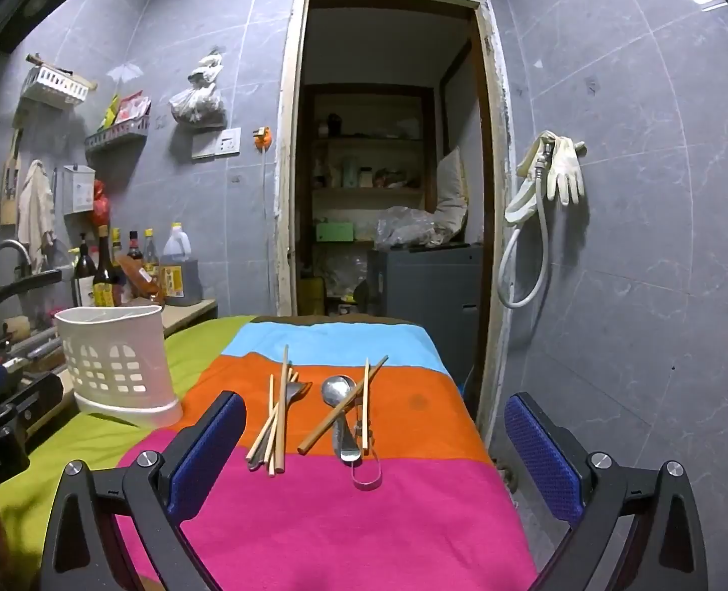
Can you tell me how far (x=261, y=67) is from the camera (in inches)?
30.68

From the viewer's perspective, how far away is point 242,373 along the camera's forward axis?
401mm

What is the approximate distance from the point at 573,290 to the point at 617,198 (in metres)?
0.307

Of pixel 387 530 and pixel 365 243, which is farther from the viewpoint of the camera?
pixel 365 243

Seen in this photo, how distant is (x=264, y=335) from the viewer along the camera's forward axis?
1.744 feet

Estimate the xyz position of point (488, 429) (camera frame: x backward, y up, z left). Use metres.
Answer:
(-1.066, -0.525, -0.487)

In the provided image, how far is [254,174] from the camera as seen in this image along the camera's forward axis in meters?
0.855

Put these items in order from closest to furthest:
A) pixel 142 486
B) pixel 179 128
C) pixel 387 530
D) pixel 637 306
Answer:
1. pixel 142 486
2. pixel 387 530
3. pixel 637 306
4. pixel 179 128

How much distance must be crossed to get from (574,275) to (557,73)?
25.60 inches

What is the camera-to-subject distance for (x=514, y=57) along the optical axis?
789 mm

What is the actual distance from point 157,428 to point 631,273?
89.7 centimetres

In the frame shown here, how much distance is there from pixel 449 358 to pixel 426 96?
1.872 metres

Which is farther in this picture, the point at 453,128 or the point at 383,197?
the point at 383,197

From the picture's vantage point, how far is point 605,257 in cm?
59.6

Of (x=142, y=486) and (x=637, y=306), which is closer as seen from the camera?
(x=142, y=486)

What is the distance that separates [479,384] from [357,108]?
203.9 cm

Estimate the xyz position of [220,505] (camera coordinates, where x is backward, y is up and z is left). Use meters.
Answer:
(-0.180, -0.162, 0.113)

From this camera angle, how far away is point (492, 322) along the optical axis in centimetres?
102.5

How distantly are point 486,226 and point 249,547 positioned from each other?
3.669 ft

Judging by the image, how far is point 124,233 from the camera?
843 millimetres

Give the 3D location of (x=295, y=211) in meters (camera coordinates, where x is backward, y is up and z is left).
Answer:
(-0.952, 0.271, 0.222)

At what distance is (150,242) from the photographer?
854mm

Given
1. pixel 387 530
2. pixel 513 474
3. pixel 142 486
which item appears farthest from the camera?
pixel 513 474
